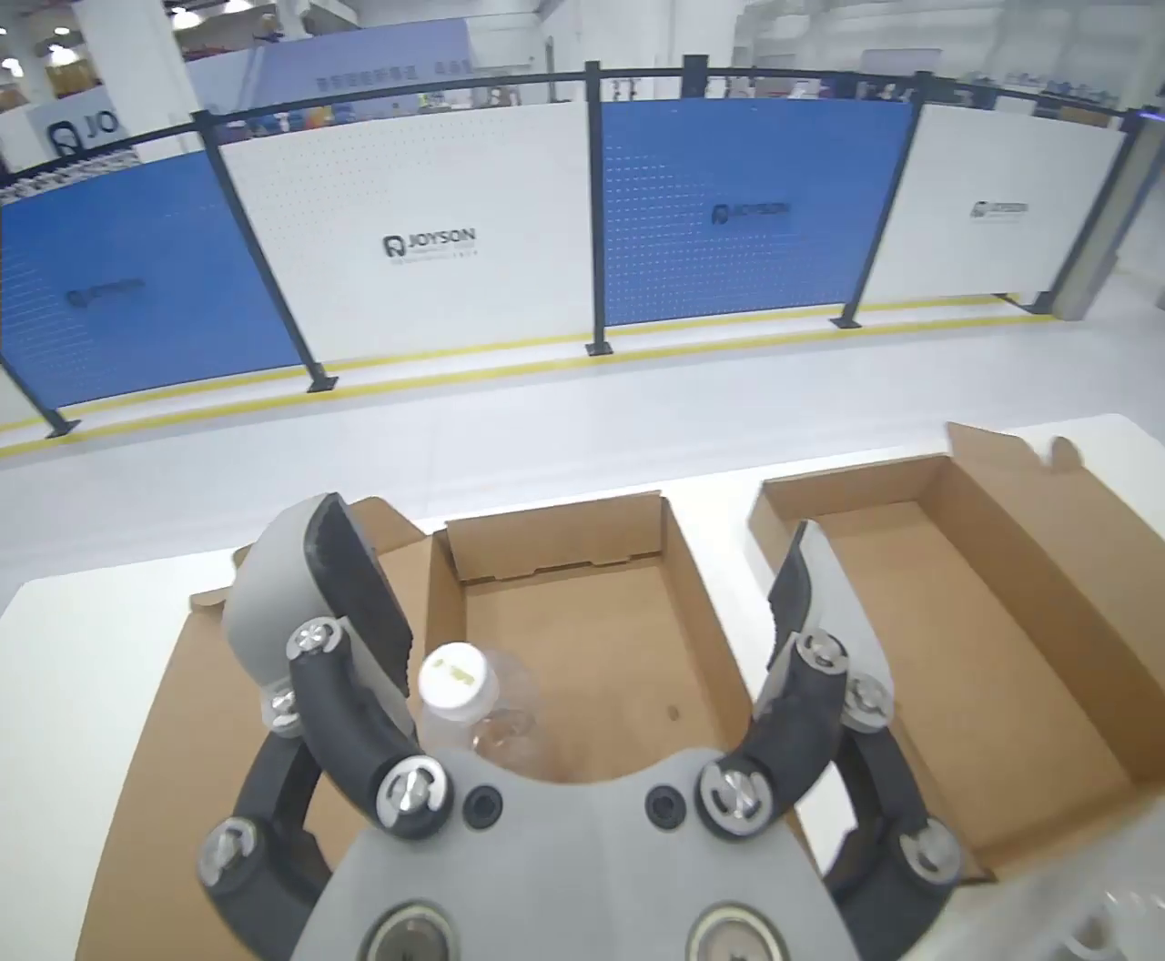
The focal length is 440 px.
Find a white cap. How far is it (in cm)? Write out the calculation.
Pixel: (459, 685)
Edge pixels: (437, 649), (476, 720)
Size in pixels = √((476 − 437)² + (720 − 649)²) = 81 px
True size ≈ 3.4 cm
Distance from the camera = focal length × true size ÷ size in pixels = 440 × 3.4 ÷ 81 = 18.5 cm
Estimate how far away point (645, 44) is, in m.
1.890
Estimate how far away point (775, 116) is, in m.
1.729
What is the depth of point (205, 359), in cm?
206.4
